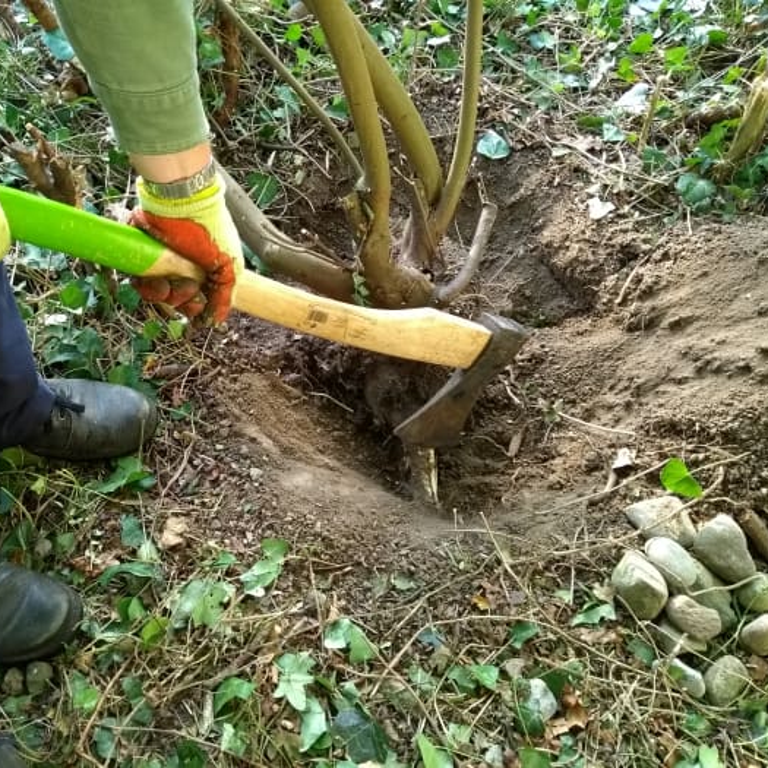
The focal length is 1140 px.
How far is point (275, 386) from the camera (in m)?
1.37
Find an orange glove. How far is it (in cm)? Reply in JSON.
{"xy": [198, 246], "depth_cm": 104.7}
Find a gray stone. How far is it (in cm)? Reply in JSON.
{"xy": [663, 520], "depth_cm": 117.7}
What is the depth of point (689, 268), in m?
1.34
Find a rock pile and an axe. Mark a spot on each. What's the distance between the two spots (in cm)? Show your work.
Rock pile: at (699, 596), depth ≈ 115.5 cm
Axe: at (294, 307), depth ≈ 116.5 cm
Gap in the image plane ≈ 50.4 cm
Depth gap = 116.5 − 115.5 = 1.0 cm
Straight-line distance = √(gap in the image plane² + depth gap²) = √(50.4² + 1.0²) = 50.4 cm
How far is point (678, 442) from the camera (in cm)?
122.8
